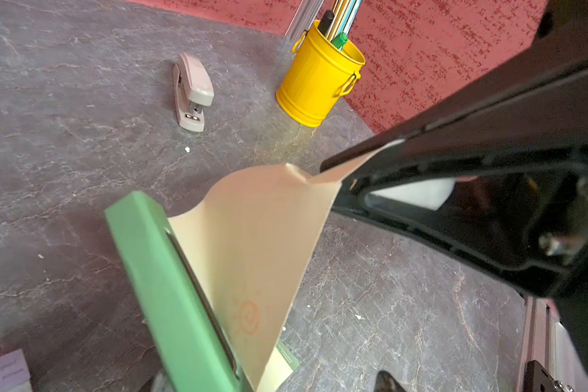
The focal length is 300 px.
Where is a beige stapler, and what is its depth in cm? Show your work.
Pixel: (191, 82)
Endpoints: (190, 55), (197, 131)
Span in the image = √((197 - 190)² + (131 - 55)²) = 76 px
Real span ≈ 8.8 cm
Depth = focal length × real span / span in the image = 300 × 8.8 / 76 = 34.7 cm
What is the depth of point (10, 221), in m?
0.202
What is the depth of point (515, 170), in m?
0.074
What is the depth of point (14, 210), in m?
0.207
